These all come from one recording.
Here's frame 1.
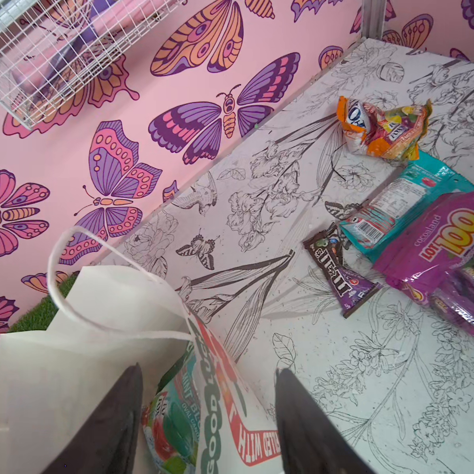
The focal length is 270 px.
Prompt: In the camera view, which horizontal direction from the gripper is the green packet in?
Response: Right

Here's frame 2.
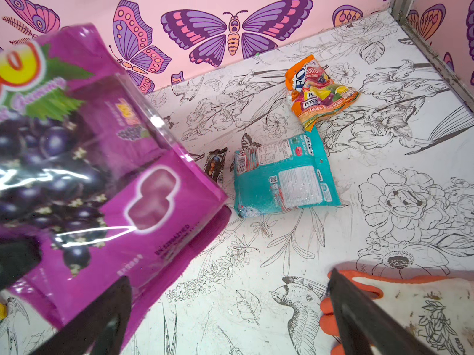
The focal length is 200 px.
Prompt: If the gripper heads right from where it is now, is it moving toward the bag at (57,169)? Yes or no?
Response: No

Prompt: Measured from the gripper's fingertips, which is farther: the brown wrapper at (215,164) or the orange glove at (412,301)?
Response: The brown wrapper

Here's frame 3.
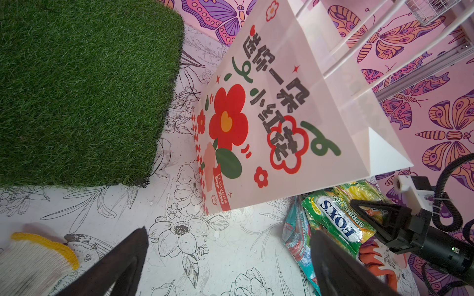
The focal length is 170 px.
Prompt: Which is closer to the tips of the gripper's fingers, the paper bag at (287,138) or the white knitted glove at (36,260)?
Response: The paper bag

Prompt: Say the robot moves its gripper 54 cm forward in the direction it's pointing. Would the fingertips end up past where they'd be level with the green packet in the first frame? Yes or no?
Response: Yes

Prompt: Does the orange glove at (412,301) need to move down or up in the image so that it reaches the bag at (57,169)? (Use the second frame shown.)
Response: Up

